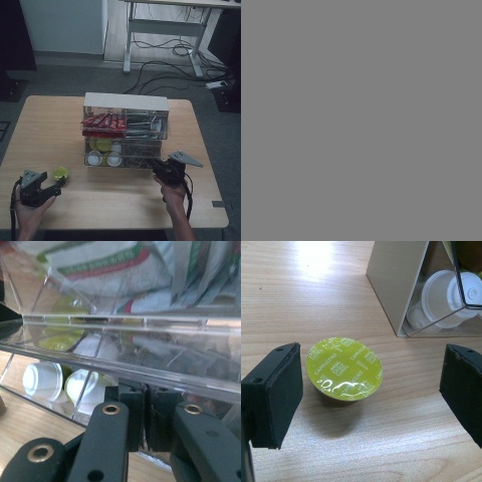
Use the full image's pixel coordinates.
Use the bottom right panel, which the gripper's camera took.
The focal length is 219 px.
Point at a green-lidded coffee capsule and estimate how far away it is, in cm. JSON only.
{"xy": [344, 368], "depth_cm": 14.7}
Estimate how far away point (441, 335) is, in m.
0.242
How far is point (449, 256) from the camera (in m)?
0.168
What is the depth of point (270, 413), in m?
0.073
